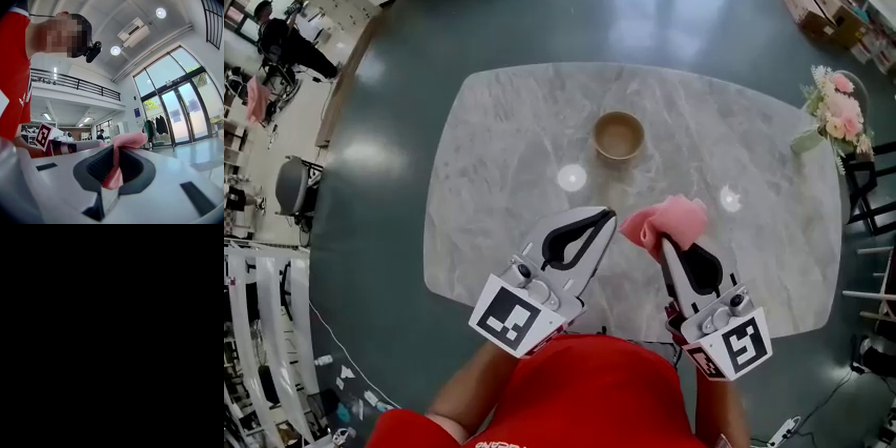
what depth is the spot at pixel (134,115) at
Report lengths in m. Roughly is fine. Reply in plain English. Estimated at 3.2 meters.
Find the depth of the spot at pixel (131,125). Report lengths in m. Roughly is fine. Reply in plain English. Maybe 3.3 meters.
distance the spot at pixel (116,56) and the spot at pixel (90,85)
Report lengths in m. Roughly is fine. Reply in plain English. ~2.7 meters
